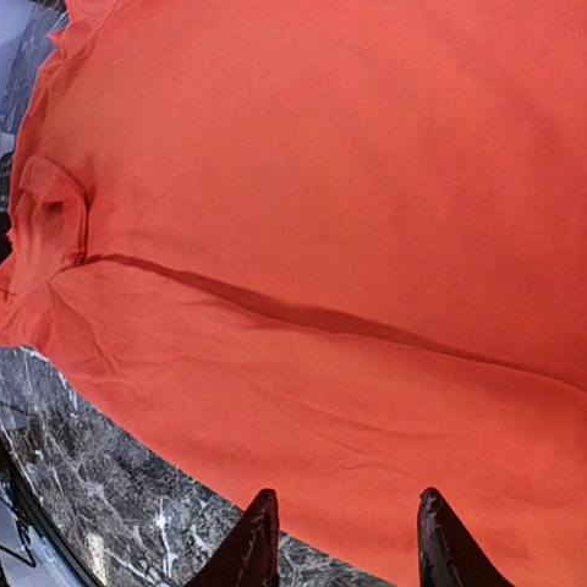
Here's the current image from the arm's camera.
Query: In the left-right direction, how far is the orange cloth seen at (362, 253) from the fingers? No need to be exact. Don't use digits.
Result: Right by five millimetres
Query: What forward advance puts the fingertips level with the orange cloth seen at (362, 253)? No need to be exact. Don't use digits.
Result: Eighty-five millimetres
